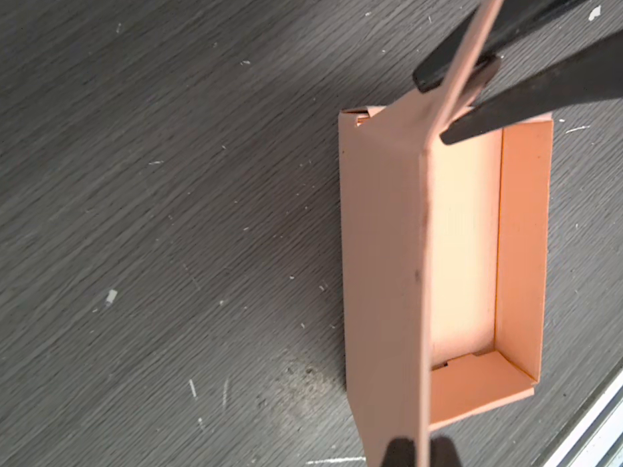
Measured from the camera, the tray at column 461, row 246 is 25.5 cm away.
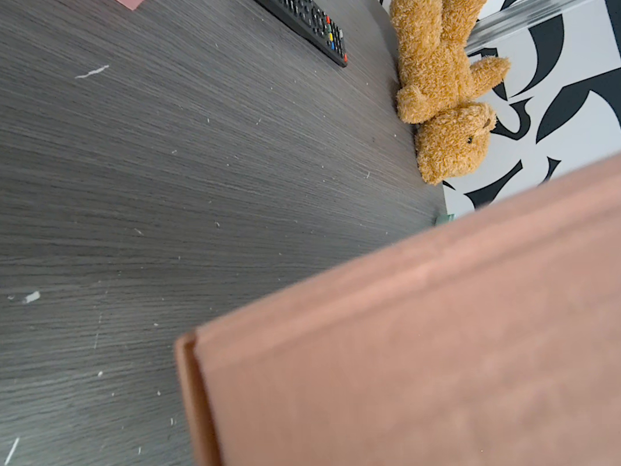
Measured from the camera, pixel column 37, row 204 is 16.9 cm away.
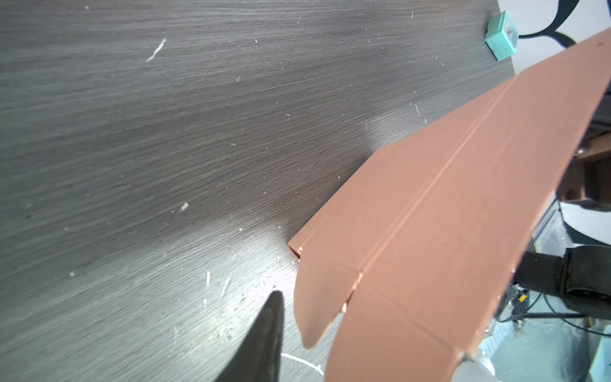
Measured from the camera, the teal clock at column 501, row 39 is 41.6 cm away.
